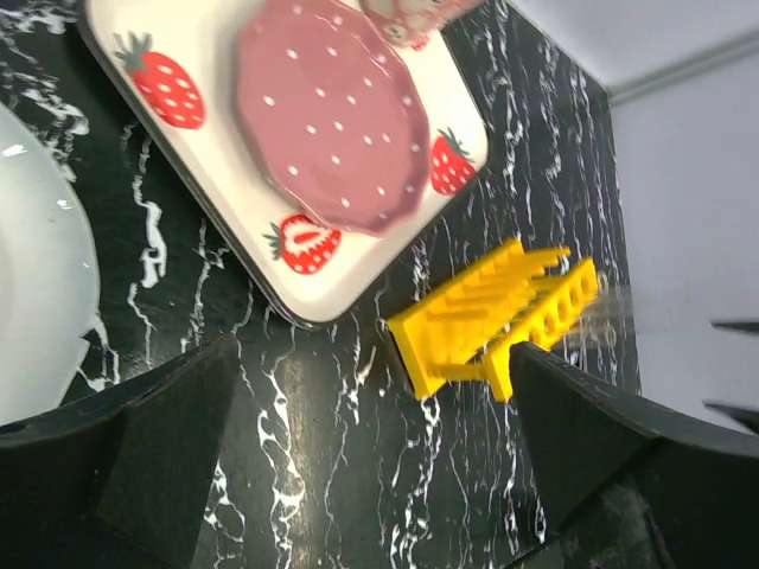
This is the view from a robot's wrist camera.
Which side edge, right or left, could the glossy strawberry plate at pixel column 178, row 80 reach only after the longer sideways trip? right
Which half of the photo would you search to find the yellow rack at pixel column 504, row 293, right or left? right
